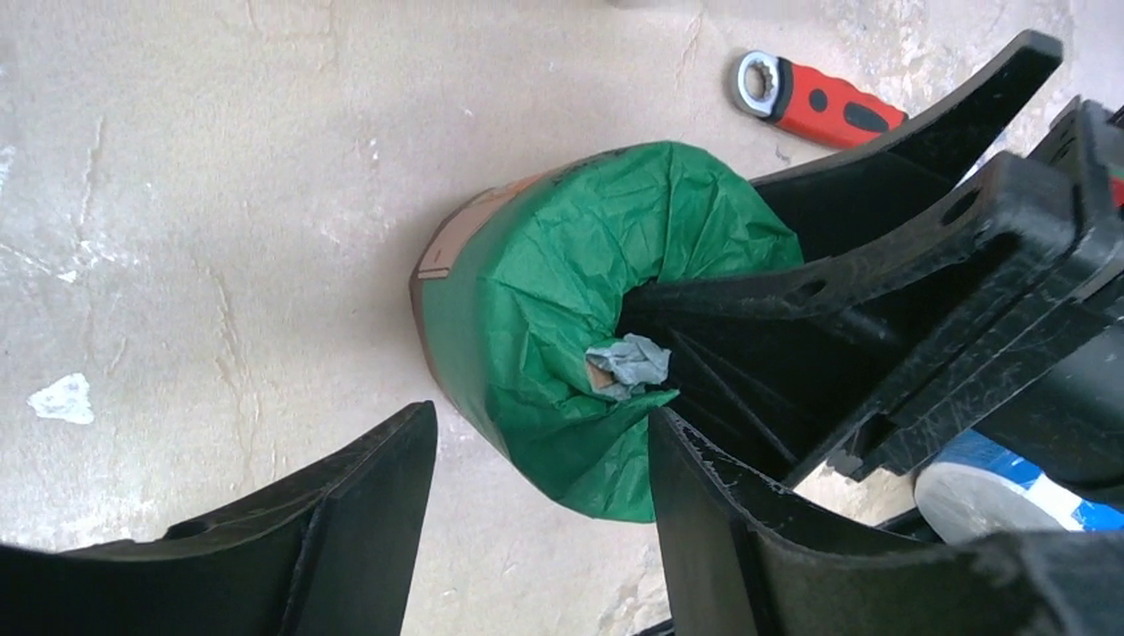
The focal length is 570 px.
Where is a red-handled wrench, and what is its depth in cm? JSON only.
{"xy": [809, 102], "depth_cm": 31.1}
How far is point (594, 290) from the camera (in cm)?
15.2
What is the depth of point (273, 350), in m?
0.219
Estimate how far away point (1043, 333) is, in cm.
10.7
